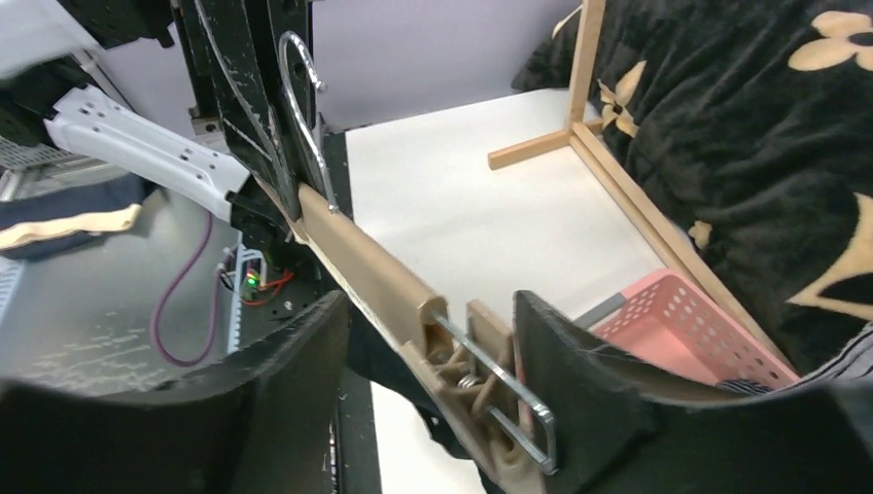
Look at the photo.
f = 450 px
1. Am I, at my fingertips, closer than 80 cm to the pink basket at pixel (671, 328)? True or false?
true
